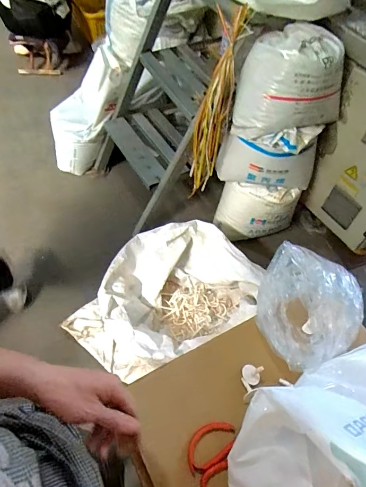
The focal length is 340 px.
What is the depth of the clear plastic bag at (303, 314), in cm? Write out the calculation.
Endpoints: (300, 246), (300, 372)
True size ≈ 22.8 cm
Size in the image = 372 - 246 = 126 px
Distance = focal length · true size / size in the image = 340 · 22.8 / 126 = 61.5 cm
